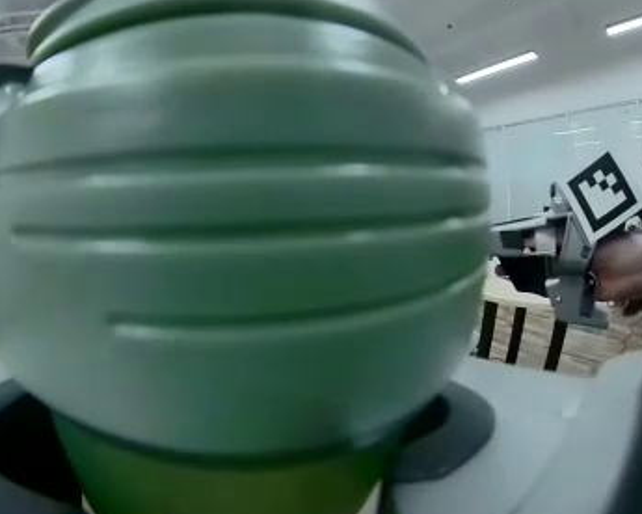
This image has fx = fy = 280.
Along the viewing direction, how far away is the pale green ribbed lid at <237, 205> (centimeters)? 8.6 centimeters
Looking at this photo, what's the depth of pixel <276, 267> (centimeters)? 9.3 centimeters
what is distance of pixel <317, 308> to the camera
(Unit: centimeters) 10.3 centimeters
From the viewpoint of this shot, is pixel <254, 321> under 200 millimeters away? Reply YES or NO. YES
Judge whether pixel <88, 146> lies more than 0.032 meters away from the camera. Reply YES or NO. YES
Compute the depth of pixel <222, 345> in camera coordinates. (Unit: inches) 3.6 inches
